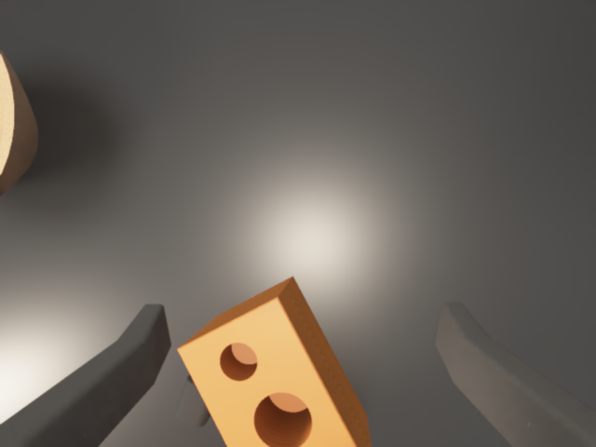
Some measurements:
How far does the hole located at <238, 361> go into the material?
1.7 cm
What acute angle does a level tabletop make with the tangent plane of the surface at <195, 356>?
0 deg
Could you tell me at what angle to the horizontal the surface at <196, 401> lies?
0 deg
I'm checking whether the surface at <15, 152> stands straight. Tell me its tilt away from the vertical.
25 deg
